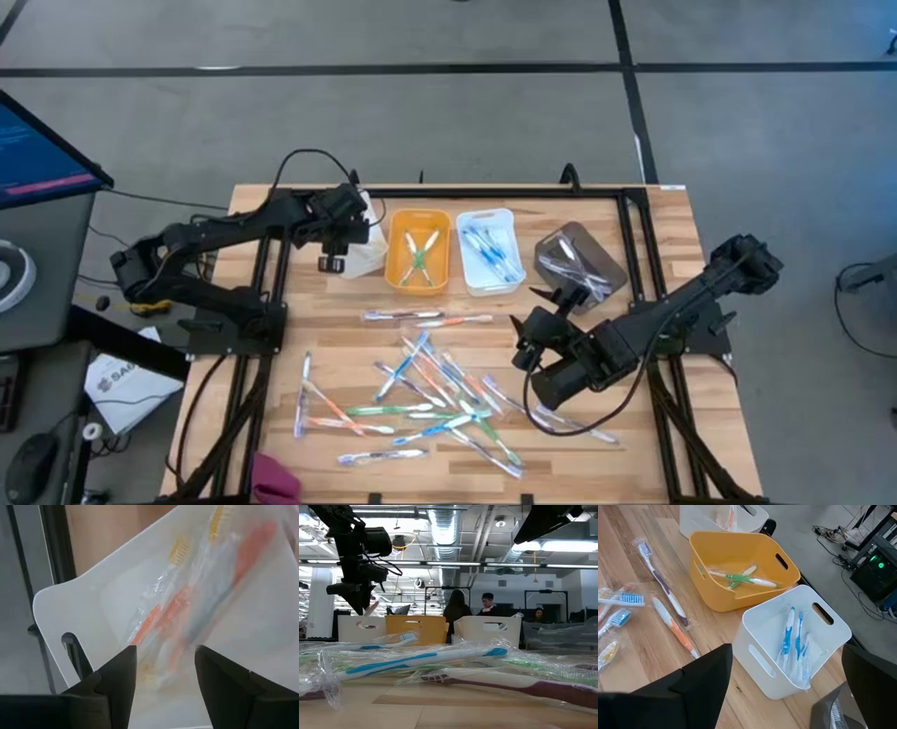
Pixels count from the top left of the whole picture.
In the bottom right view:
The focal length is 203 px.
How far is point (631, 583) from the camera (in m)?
0.326
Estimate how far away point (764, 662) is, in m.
0.343
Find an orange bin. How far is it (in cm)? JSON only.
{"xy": [737, 558], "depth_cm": 46.6}
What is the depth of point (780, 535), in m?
2.699
